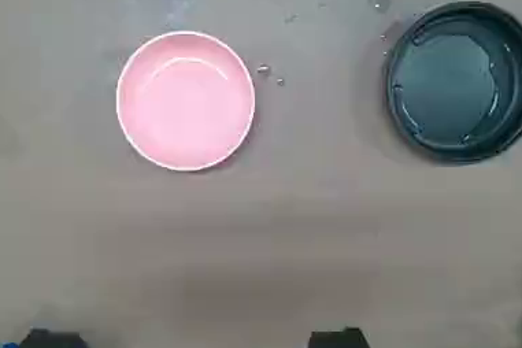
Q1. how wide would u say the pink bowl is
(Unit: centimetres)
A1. 13.6 cm

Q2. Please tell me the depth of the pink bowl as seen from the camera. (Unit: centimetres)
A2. 55.2 cm

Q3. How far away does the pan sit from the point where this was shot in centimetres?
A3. 56.6 cm

